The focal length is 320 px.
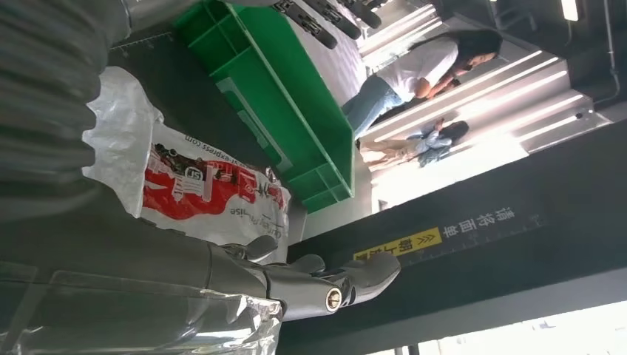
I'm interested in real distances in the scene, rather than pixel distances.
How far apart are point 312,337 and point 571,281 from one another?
0.186m

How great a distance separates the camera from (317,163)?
0.487 meters

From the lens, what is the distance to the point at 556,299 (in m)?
0.195

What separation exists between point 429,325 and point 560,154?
15.2 centimetres

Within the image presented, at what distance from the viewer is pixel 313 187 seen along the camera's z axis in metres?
0.511

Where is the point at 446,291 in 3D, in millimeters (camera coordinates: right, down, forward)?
(96, 79, 228)

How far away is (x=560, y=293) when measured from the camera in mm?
191

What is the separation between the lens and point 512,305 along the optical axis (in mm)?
204

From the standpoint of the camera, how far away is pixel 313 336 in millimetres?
264

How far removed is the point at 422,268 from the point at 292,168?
287 mm

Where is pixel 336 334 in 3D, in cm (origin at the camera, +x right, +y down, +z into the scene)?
(1.9, 12.3, 25.4)

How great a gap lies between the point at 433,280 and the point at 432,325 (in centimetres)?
3.1

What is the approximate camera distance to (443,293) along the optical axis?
0.747 ft

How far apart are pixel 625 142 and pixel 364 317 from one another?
0.210 metres

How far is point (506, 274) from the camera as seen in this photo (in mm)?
211

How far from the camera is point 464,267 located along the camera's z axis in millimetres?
233

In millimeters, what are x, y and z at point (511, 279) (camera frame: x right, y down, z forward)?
(130, 64, 207)
